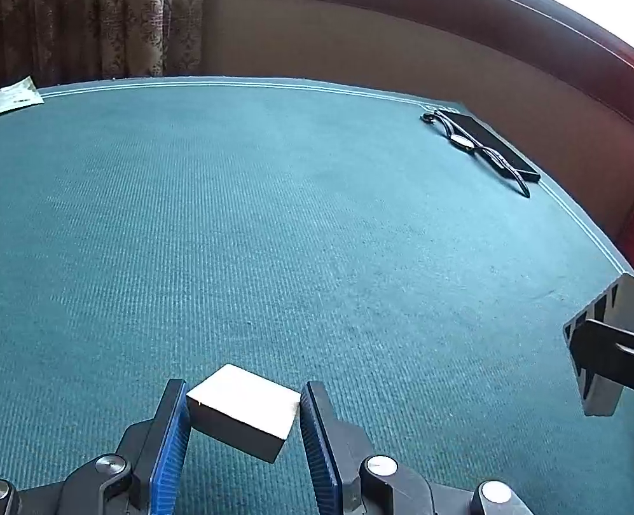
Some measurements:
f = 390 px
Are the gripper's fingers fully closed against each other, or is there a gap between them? There is a gap between them.
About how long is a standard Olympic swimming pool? 50 metres
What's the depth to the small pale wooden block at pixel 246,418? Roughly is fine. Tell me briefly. Around 4 in.
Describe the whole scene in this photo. A robot gripper with dark fingers and blue ridged inner pads is at a small pale block, above a teal, finely ribbed surface with a curved far edge. A dark flat object with a thin, curving dark item beside it lies near the far right edge, and something pale and flat is at the far left. Patterned brown curtains hang in the background, and part of a grey and black object shows at the right.
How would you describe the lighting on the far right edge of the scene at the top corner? Very bright, almost pure white
